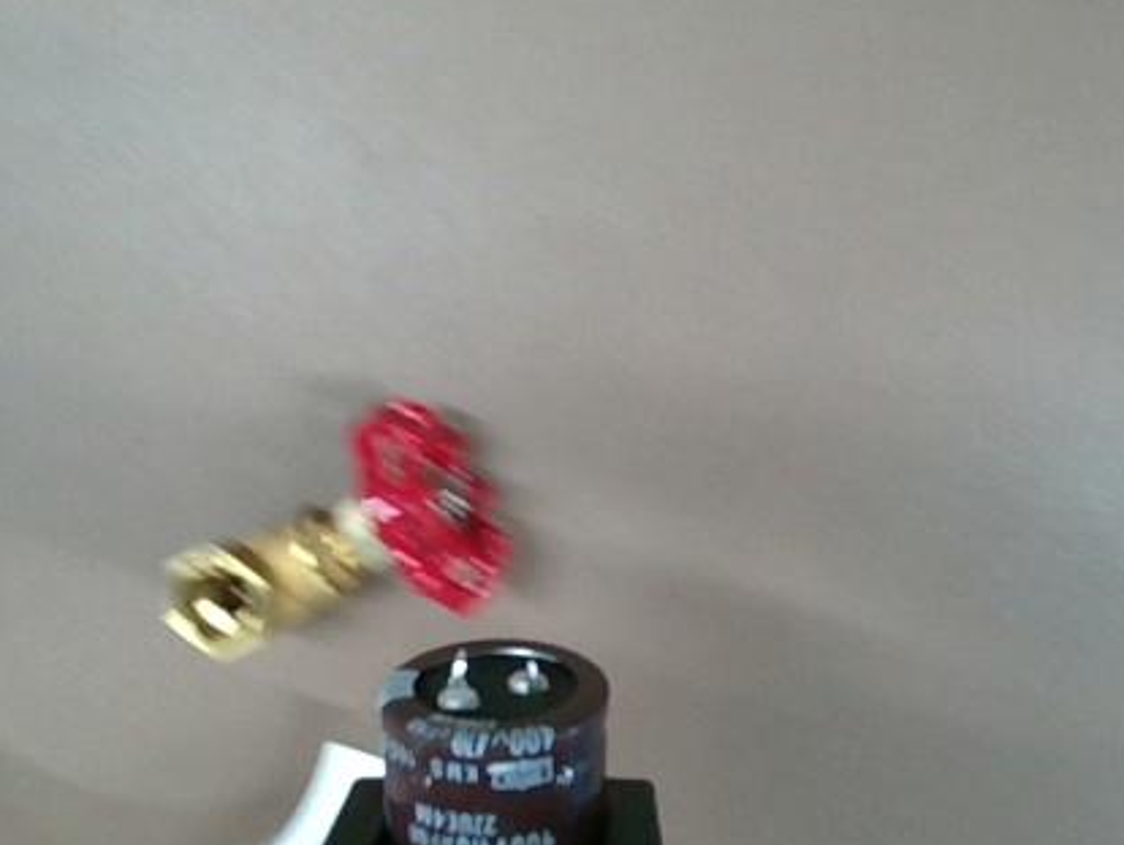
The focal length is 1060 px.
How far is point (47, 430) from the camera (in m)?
0.27
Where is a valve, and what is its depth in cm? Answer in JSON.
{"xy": [351, 558], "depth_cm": 24.7}
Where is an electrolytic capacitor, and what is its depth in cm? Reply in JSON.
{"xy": [492, 827], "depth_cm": 12.9}
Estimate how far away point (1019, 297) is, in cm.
25.8
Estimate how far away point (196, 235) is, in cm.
26.4
